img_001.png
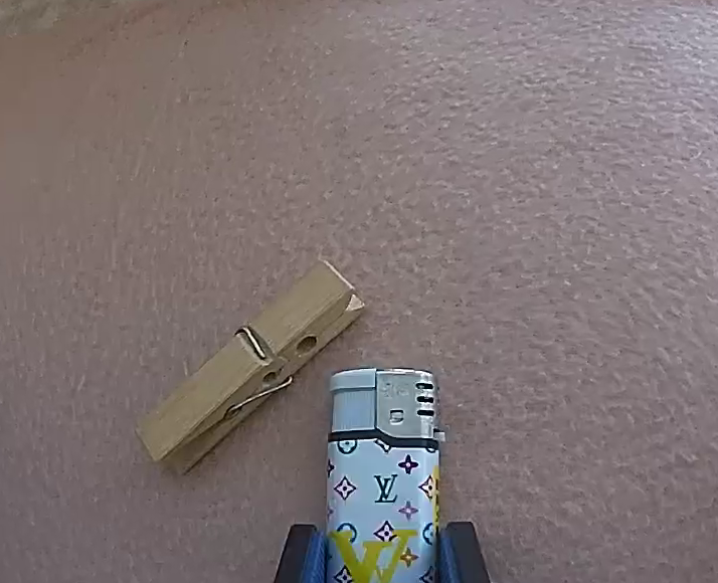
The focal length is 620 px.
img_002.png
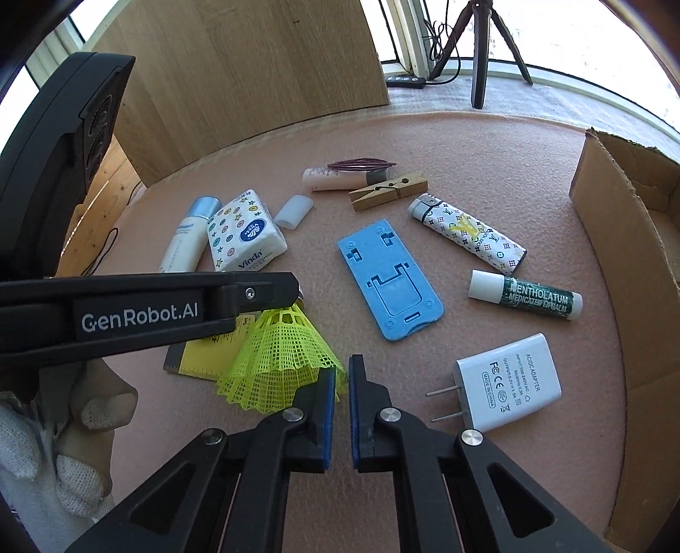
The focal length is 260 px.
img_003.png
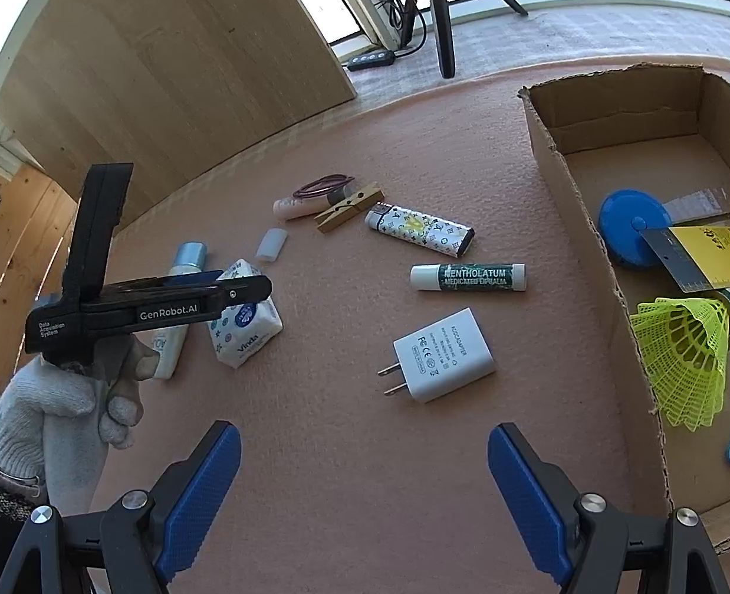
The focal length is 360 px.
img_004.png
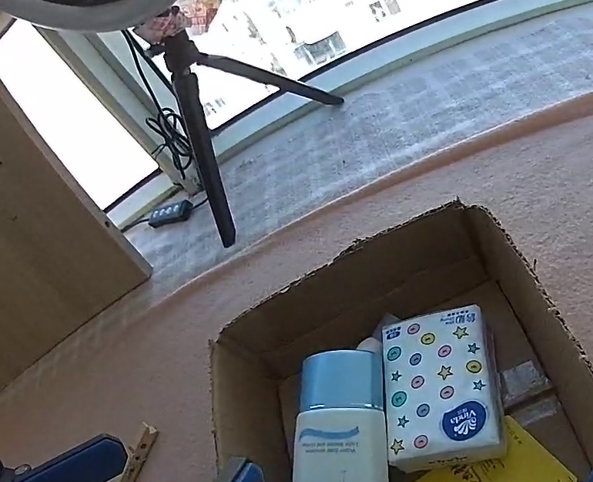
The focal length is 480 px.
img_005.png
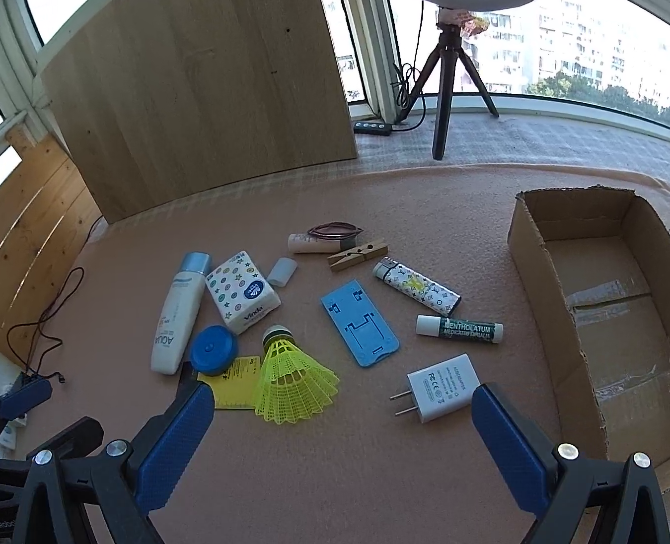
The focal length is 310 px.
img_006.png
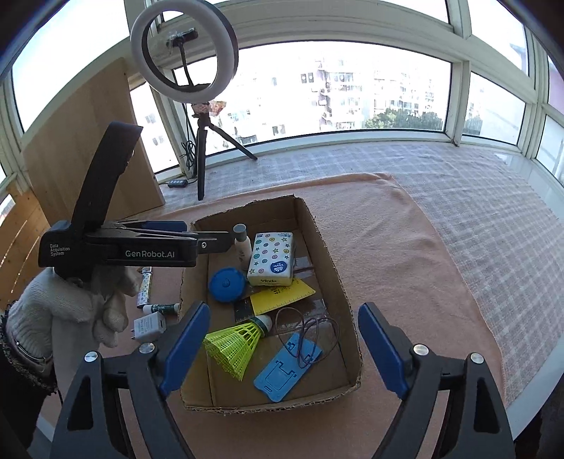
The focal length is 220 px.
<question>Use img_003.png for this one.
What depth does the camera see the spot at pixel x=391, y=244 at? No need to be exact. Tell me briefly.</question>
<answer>10 inches from the camera.</answer>
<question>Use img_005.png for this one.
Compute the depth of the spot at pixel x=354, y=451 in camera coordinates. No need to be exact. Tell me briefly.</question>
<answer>Close to 8 inches.</answer>
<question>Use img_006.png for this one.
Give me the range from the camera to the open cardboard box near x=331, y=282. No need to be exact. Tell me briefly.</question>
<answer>Estimated at 9 inches.</answer>
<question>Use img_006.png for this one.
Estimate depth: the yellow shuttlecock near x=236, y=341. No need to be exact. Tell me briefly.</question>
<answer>It's roughly 8 inches from the lens.</answer>
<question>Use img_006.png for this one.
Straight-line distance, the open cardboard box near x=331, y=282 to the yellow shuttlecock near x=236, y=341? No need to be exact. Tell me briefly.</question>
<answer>Close to 5 inches.</answer>
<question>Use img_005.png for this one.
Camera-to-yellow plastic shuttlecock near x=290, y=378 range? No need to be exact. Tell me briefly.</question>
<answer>I'd estimate 8 inches.</answer>
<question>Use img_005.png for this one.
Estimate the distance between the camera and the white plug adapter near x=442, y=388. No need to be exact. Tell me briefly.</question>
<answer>Its depth is about 7 inches.</answer>
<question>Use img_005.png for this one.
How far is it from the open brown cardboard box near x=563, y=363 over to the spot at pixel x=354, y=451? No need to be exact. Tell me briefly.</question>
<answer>~6 inches</answer>
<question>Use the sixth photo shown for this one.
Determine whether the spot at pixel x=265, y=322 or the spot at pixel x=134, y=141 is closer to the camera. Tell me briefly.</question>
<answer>That would be the spot at pixel x=134, y=141.</answer>
